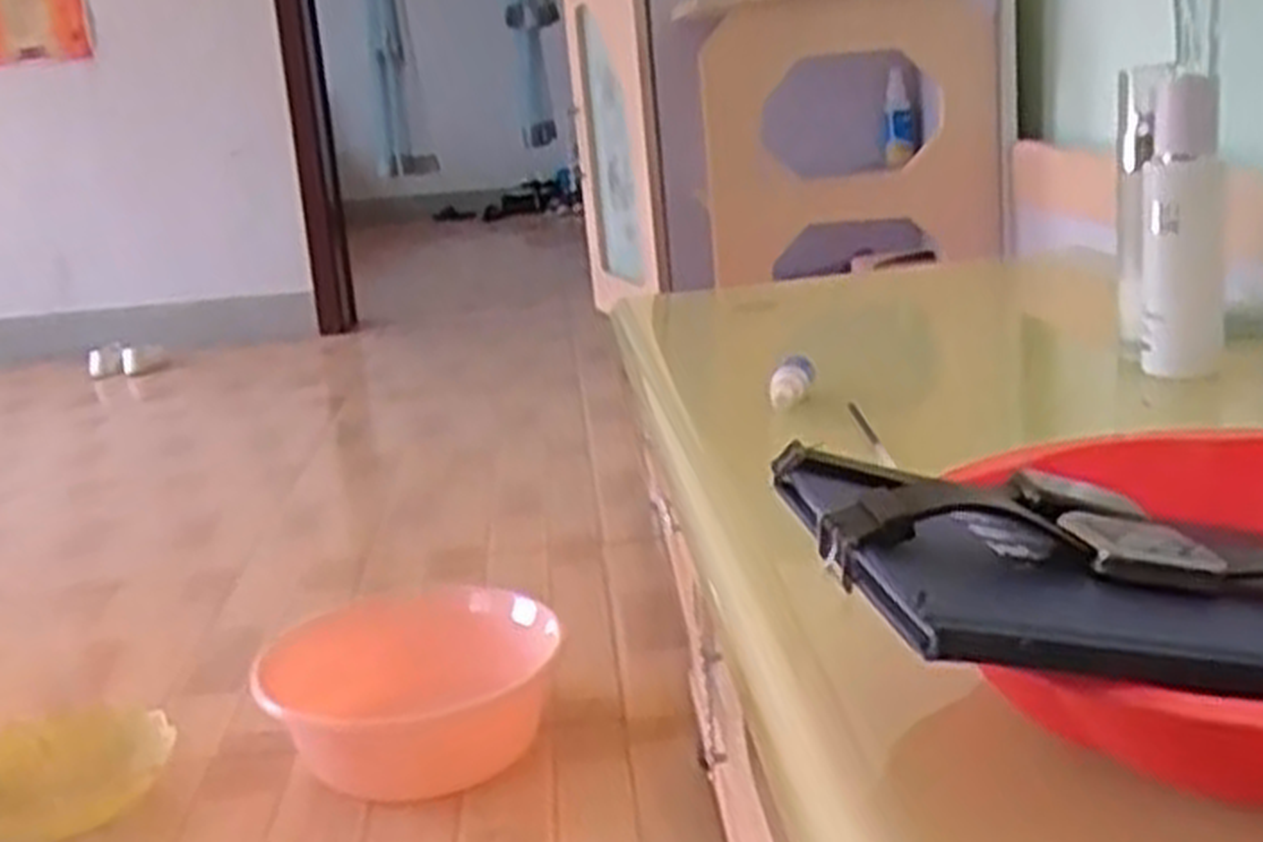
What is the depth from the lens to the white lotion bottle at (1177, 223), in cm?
68.8
